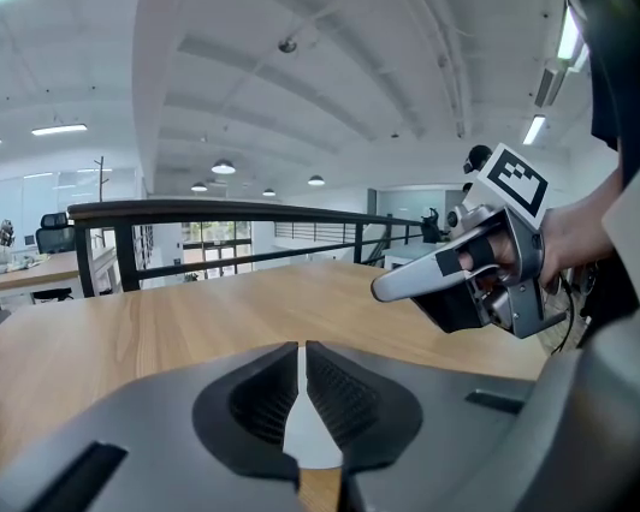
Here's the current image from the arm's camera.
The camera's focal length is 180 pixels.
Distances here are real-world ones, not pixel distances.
est. distance the spot at pixel 333,97 to the spot at pixel 276,138: 2.3 meters.
measured distance the spot at pixel 375,165 to the spot at pixel 209,115: 5.1 meters.
estimated depth of the spot at pixel 276,138: 4.9 meters.
the spot at pixel 333,97 z distance from camera: 3.3 meters.
the spot at pixel 449,189 to the spot at pixel 379,148 straight line: 2.7 meters.
farther from viewpoint the spot at pixel 209,115 vs the spot at pixel 449,189: The spot at pixel 449,189.
larger camera distance the spot at pixel 212,102 or the spot at pixel 379,148: The spot at pixel 379,148.
